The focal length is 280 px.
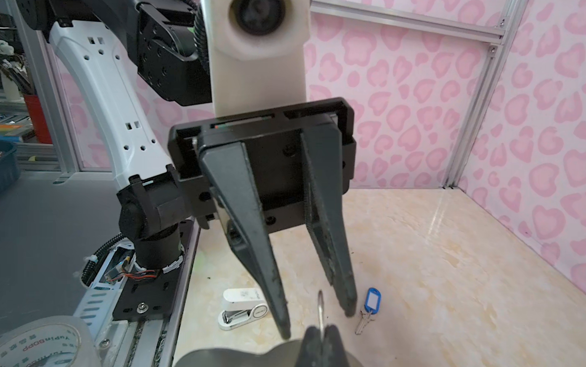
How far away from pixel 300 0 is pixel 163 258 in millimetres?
429

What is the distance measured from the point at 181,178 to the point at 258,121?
0.171 ft

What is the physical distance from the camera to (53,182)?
2.143 ft

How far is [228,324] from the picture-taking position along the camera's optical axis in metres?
0.393

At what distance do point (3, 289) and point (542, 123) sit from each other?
1018 mm

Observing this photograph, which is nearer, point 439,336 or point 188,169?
point 188,169

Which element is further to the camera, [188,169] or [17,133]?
[17,133]

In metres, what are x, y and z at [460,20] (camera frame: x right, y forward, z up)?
(0.424, 0.670, 0.385)

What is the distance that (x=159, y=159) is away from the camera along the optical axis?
40.3cm

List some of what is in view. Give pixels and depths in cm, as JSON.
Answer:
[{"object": "flat grey plate", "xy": [233, 360], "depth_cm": 36.0}, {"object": "blue tag", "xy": [372, 304], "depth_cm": 43.2}]

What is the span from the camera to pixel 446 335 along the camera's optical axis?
399 millimetres

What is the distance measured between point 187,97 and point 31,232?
47.5 cm

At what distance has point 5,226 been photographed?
53.1 centimetres

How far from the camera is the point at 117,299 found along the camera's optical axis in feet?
1.387

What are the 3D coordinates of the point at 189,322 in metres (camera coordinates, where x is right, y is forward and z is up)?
(-0.137, 0.400, -0.175)

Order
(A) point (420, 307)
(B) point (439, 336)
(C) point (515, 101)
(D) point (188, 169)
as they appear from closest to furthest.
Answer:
1. (D) point (188, 169)
2. (B) point (439, 336)
3. (A) point (420, 307)
4. (C) point (515, 101)

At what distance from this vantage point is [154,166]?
39.7 cm

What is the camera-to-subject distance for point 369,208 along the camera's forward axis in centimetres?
67.5
